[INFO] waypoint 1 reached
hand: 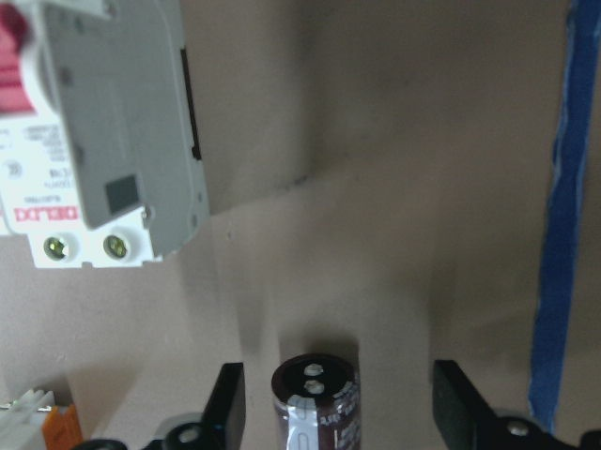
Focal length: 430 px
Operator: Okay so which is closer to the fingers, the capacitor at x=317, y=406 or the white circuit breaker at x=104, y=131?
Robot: capacitor
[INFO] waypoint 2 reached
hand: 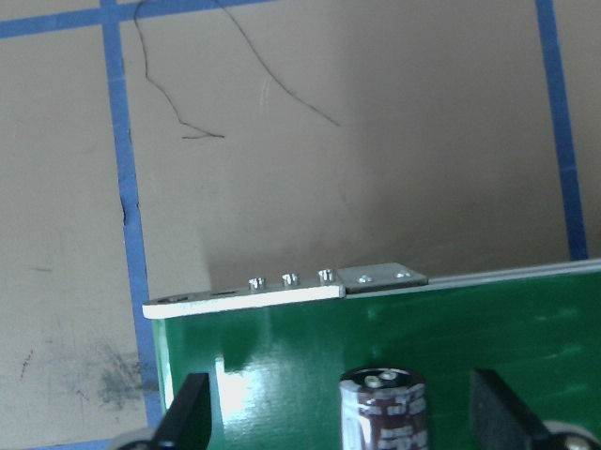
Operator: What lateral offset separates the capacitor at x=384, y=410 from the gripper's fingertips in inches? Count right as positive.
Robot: 0.7
